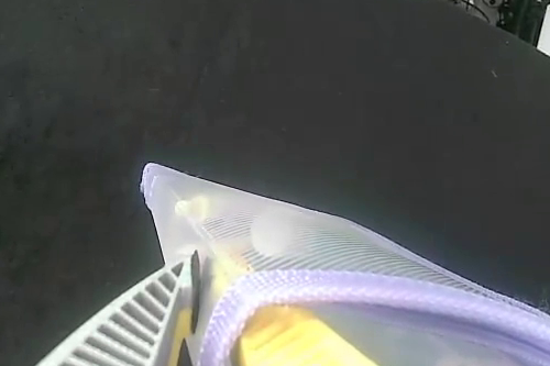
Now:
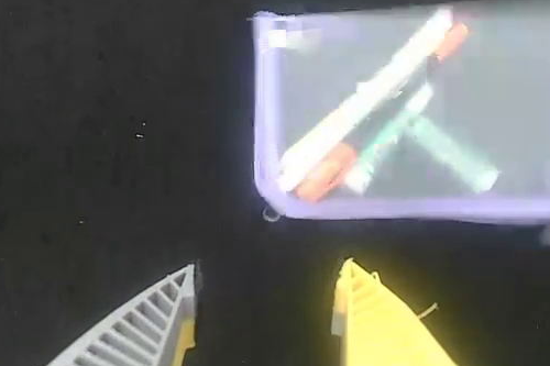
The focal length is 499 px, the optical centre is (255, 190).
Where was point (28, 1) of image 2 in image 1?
[241, 103]
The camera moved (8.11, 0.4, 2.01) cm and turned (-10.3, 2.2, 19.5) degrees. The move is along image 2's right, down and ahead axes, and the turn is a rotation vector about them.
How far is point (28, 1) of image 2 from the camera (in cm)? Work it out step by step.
In image 1: (241, 103)
Lens distortion: small
Without the rotation = (241, 103) rotated by (10.3, -2.2, -19.5) degrees = (176, 22)
Shift in x = 176 - 28 = 148 px
Pixels from centre = 176 - 255 = -79 px
Depth = (focal length * move right - pixels from centre * move ahead) / shift = (499 * 8.11 - (-79) * 2.01) / 148 = (4046.89 - (-158.79)) / 148 = 4205.68 / 148 = 28.4 cm
